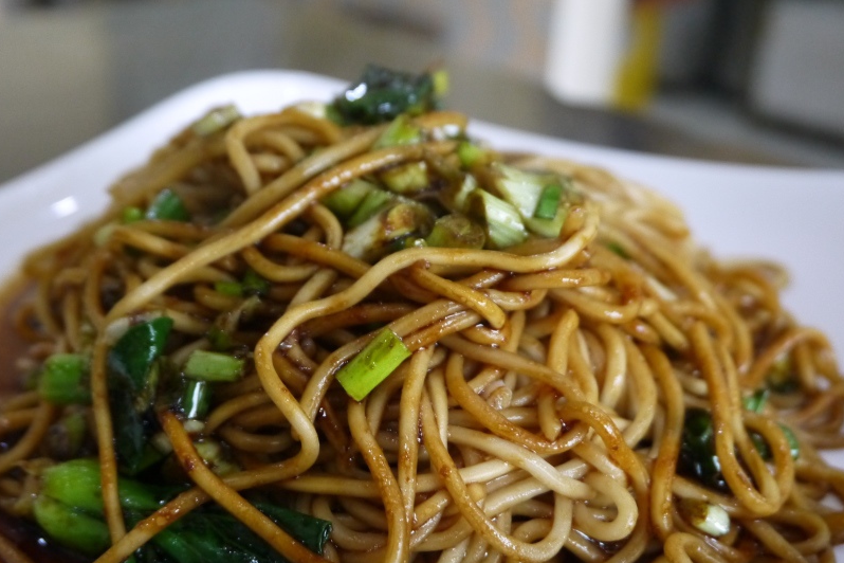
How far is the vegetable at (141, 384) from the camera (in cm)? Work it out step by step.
Edge pixels: (143, 320), (127, 472)
Real size ≈ 3.9 cm
Size in the image = sqrt((143 - 127)^2 + (472 - 320)^2) = 153 px
Focal length ≈ 1120 px
Distance from the camera = focal length * real size / size in the image = 1120 * 3.9 / 153 = 28.5 cm
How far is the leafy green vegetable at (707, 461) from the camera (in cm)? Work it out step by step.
Edge pixels: (682, 433), (799, 457)
Real size ≈ 2.9 cm
Size in the image = sqrt((799 - 682)^2 + (457 - 433)^2) = 119 px
Distance from the camera = focal length * real size / size in the image = 1120 * 2.9 / 119 = 27.3 cm
